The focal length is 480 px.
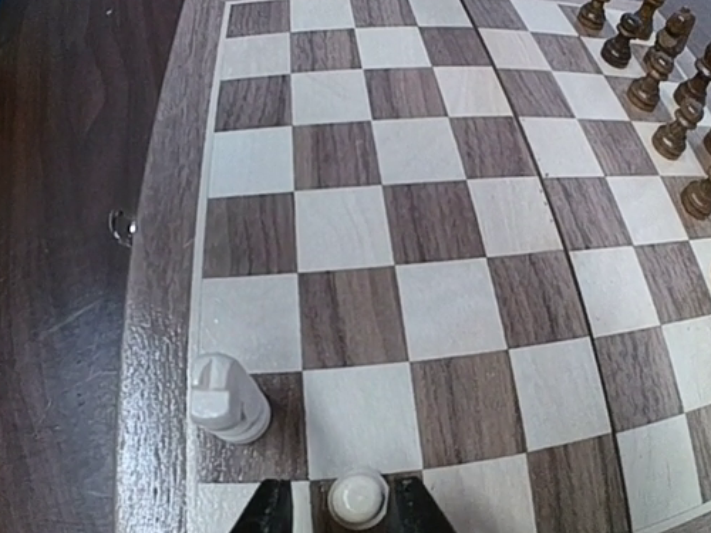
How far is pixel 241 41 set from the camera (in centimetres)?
19.7

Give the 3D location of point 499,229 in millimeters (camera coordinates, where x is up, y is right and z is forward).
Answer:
(12, 48, 154)

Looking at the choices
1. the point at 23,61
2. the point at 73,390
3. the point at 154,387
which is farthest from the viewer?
the point at 23,61

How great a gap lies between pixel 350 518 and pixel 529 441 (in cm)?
5.3

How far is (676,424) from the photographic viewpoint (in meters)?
0.124

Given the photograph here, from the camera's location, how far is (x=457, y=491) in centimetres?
11.6

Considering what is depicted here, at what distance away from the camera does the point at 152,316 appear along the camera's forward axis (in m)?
0.137

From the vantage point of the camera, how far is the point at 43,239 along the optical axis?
17.4cm

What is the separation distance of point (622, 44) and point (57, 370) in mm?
283

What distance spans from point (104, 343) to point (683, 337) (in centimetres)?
20.2

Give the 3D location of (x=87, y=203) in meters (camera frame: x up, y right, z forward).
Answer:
(0.026, -0.114, 0.183)

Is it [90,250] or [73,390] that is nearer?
[73,390]

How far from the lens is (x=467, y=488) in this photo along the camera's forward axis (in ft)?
0.384

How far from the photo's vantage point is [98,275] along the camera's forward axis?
0.552 ft

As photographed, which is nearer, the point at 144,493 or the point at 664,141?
the point at 144,493

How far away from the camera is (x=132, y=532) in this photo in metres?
0.107

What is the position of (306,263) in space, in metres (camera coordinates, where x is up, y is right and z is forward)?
(0.001, -0.015, 0.146)

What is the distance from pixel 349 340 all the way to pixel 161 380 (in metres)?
0.055

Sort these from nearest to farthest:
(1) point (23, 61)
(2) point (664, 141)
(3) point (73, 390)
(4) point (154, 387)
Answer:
(4) point (154, 387), (3) point (73, 390), (2) point (664, 141), (1) point (23, 61)

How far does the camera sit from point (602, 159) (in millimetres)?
171

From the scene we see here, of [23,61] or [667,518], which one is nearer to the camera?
[667,518]

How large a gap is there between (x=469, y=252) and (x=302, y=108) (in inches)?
3.30

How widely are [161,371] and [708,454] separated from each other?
0.172 metres
